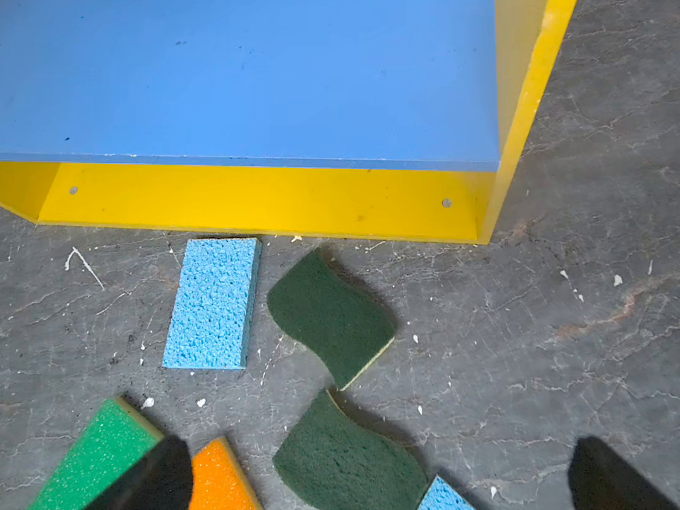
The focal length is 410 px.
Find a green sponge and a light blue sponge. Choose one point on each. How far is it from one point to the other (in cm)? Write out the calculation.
Green sponge: at (352, 472), depth ≈ 32.6 cm
Light blue sponge: at (217, 288), depth ≈ 40.9 cm
Gap in the image plane ≈ 18.6 cm
Depth gap = 40.9 − 32.6 = 8.3 cm
Total distance = √(gap in the image plane² + depth gap²) = √(18.6² + 8.3²) = 20.4 cm
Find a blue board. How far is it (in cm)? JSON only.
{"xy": [315, 62], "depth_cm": 33.6}
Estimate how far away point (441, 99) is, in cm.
30.8
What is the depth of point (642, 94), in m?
0.460
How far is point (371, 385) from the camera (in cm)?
37.1
